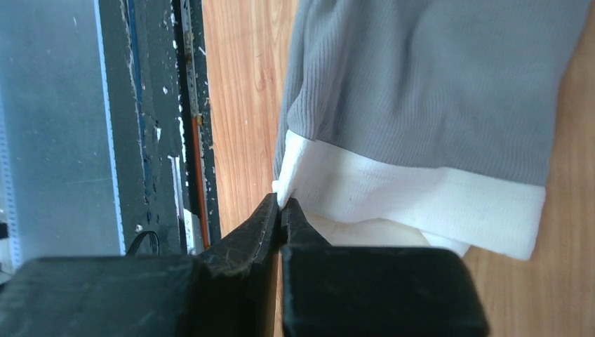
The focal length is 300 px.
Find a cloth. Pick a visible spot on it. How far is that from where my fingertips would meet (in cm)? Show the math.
Where the fingertips would meet: at (282, 203), depth ≈ 14.9 cm
Cloth: at (418, 119), depth ≈ 15.0 cm
Ahead = object depth - fingertip depth = 15.0 - 14.9 = 0.1 cm
Right of the fingertips ≈ 6.8 cm
Down from the fingertips ≈ -4.2 cm
Distance = sqrt(ahead^2 + right^2 + down^2) = sqrt(0.1^2 + 6.8^2 + (-4.2)^2) = 8.0 cm
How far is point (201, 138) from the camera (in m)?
0.296
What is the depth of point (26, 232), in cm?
51.6
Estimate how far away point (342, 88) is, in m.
0.152
